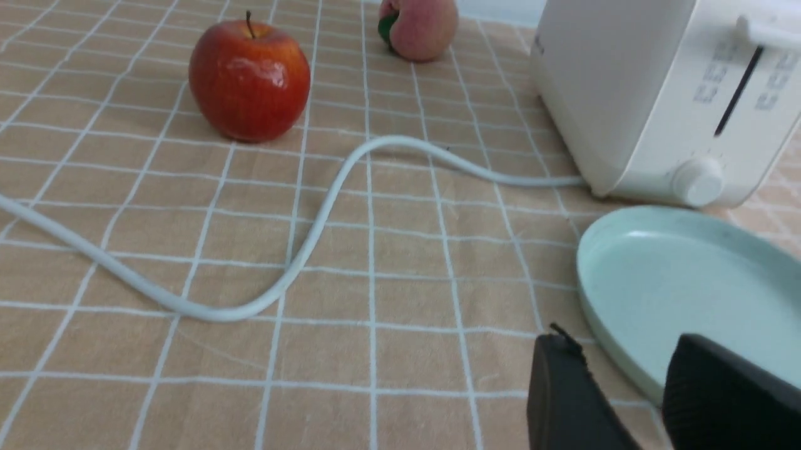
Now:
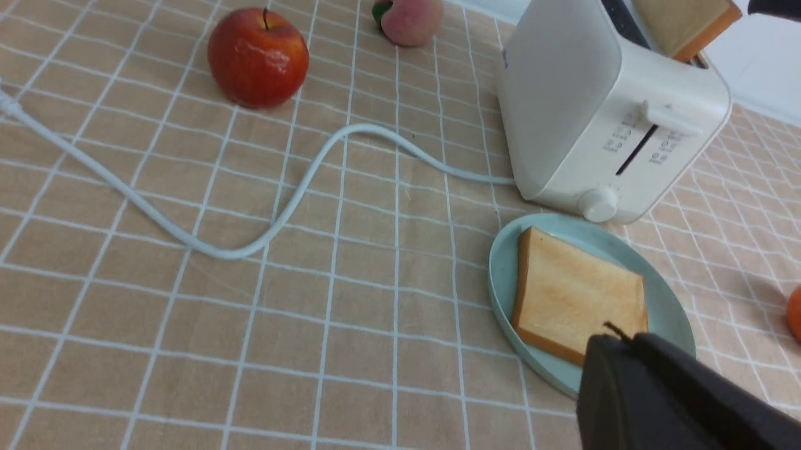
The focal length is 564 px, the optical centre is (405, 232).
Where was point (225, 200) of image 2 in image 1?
[224, 249]
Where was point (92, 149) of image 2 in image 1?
[53, 211]
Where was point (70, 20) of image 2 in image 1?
[35, 82]
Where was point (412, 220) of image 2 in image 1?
[465, 242]
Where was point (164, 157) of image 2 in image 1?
[145, 208]
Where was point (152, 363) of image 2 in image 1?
out of view
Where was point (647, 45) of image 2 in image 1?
out of view
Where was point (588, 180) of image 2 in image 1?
[680, 151]
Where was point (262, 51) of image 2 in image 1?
[250, 61]
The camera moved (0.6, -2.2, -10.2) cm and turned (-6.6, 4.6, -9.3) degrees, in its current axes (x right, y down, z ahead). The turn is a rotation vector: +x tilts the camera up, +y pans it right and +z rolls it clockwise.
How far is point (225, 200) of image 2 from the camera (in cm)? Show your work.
In image 1: (224, 249)
Lens distortion: small
Corrected for the turn = (224, 249) rotated by (6.6, -4.6, 9.3) degrees = (176, 149)
Shift in y = 149 - 200 = -51 px
Pixels from centre = 149 - 232 = -83 px
Depth = (focal length × move down - pixels from centre × move ahead) / shift = (564 × (-2.2) - (-83) × (-10.2)) / (-51) = (-1240.8 - 846.6) / (-51) = -2087.4 / (-51) = 40.9 cm
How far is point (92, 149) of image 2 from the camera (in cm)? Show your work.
In image 1: (53, 211)
Lens distortion: small
Corrected for the turn = (53, 211) rotated by (6.6, -4.6, 9.3) degrees = (-6, 77)
Shift in x = -6 - 92 = -98 px
Pixels from centre = -6 - 405 = -411 px
Depth = (focal length × move right - pixels from centre × move ahead) / shift = (564 × 0.6 - (-411) × (-10.2)) / (-98) = (338.4 - 4192.2) / (-98) = -3853.8 / (-98) = 39.3 cm
